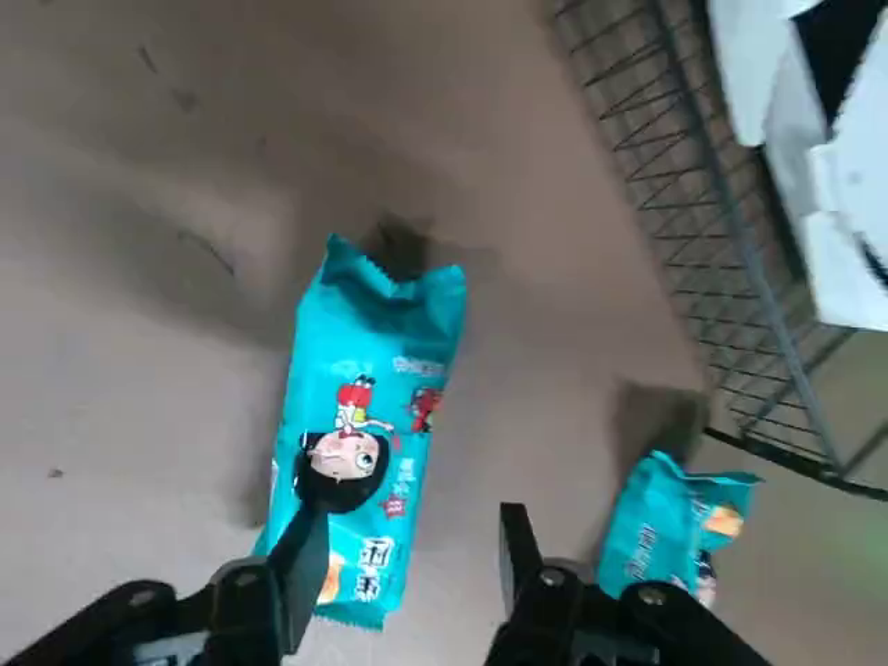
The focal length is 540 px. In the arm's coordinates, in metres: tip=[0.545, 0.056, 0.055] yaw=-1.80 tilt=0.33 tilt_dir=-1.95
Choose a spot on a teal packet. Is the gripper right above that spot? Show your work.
Teal packet: at (375, 346)
Spot straight below the gripper: (401, 497)
Gap right in the image ≈ -0.006 m
Gap up in the image ≈ 0.050 m
Image right, in the arm's axes = (cos(yaw), sin(yaw)) = (cos(-1.80), sin(-1.80)) = (-0.227, -0.974)
Image up, in the arm's axes = (-sin(yaw), cos(yaw)) = (0.974, -0.227)
Move = gap right × image right + gap up × image up = -0.006 × (-0.227, -0.974) + 0.050 × (0.974, -0.227) = (0.050, -0.006) m
New position = tip + move = (0.545, 0.056) + (0.050, -0.006) = (0.595, 0.050) m
Distance to move = √(0.050² + (-0.006)²) = 0.050 m
Lined up (within 0.02 m)? 0.050 ≥ 0.02, so no
